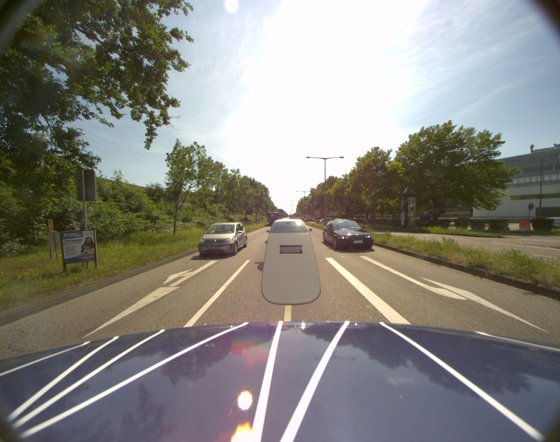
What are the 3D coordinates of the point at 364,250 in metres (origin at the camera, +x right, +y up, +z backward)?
(4.04, -1.32, -9.49)

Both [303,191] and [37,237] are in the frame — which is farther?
[303,191]

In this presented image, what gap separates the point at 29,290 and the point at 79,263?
1124mm

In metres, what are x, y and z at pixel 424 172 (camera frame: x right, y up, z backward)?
(24.21, 8.45, -33.19)

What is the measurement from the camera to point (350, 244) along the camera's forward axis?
925 centimetres

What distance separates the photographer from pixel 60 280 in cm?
490

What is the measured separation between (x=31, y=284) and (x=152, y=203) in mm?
15120

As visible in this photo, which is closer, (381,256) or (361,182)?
(381,256)

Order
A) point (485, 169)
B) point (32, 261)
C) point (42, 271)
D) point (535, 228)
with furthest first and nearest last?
1. point (485, 169)
2. point (535, 228)
3. point (32, 261)
4. point (42, 271)

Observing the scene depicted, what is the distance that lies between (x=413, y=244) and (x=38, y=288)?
11.9 metres

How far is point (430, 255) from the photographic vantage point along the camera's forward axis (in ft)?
21.0

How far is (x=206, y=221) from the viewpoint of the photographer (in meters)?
26.5

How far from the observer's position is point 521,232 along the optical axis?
18.6 m

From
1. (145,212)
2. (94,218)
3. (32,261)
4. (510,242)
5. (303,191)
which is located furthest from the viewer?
(303,191)

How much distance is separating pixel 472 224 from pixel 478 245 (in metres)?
18.8

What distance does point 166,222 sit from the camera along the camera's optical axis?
1829 cm

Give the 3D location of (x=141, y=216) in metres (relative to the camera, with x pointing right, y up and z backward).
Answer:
(-12.38, 0.61, -17.44)

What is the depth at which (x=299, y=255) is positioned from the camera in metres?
6.57

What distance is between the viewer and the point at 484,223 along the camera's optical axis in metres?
24.2

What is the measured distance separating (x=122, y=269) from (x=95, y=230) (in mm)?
7550

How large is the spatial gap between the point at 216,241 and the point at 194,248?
2.88 metres

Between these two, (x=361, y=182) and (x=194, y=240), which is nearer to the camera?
(x=194, y=240)

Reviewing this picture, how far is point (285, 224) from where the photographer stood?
26.5 feet
